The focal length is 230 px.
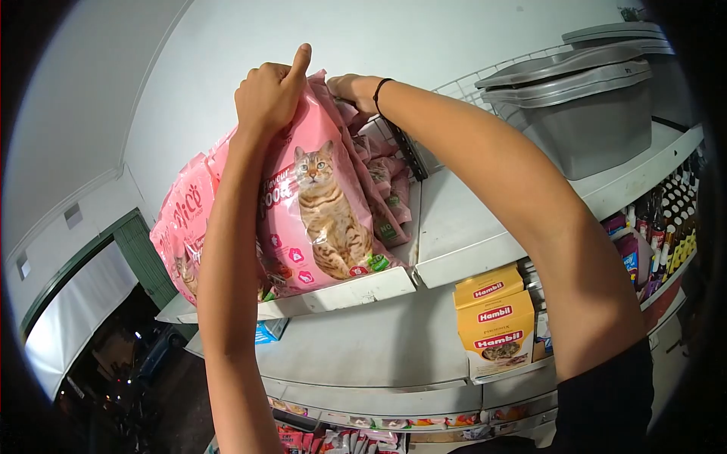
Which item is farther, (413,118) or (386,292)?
(386,292)

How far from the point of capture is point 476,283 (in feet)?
1.042

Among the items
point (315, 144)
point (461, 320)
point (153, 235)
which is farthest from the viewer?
point (153, 235)

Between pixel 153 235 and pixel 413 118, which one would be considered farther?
pixel 153 235

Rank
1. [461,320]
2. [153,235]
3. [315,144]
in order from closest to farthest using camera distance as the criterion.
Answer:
[315,144], [461,320], [153,235]

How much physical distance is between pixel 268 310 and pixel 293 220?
7.74 inches

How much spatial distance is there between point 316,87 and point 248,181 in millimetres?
153

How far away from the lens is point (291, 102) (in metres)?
0.237

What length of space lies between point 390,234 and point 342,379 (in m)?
0.434

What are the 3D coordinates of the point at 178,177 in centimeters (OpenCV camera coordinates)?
(-30.6, -7.8, 30.3)

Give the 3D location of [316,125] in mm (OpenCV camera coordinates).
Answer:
(-48, -110, 242)

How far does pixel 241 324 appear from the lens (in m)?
0.222

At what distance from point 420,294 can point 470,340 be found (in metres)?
0.352

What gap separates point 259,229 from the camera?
0.270 m

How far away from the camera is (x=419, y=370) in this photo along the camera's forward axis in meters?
0.417

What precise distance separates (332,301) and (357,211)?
4.95 inches

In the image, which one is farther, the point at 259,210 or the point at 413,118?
the point at 259,210

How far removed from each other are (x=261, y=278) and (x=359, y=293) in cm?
16.3

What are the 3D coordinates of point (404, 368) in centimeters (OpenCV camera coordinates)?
(10.2, 32.6, 44.4)

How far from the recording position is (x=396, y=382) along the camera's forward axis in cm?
41.9

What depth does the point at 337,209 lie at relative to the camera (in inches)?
9.59

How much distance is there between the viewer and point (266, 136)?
0.235 m

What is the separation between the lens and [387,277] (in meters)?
0.249
